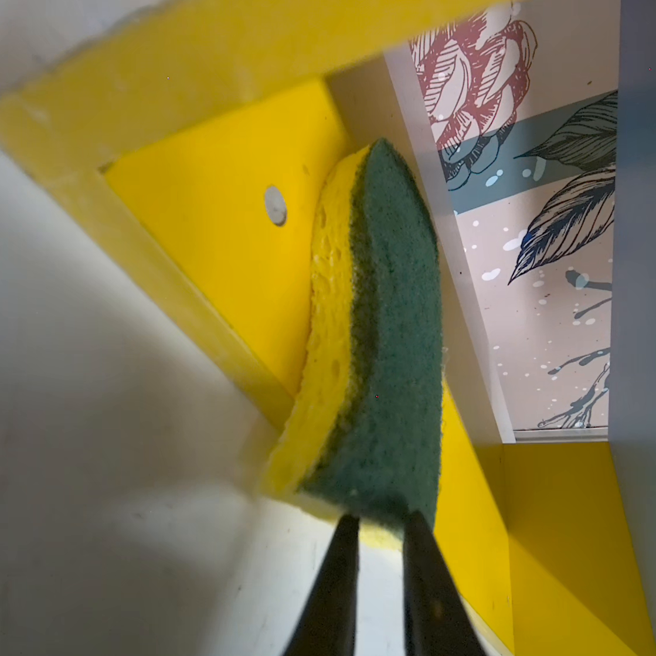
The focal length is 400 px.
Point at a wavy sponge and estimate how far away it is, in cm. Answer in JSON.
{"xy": [357, 452], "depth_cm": 8.9}
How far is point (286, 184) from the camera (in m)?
0.111
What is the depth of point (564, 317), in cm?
63.6
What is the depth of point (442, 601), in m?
0.067
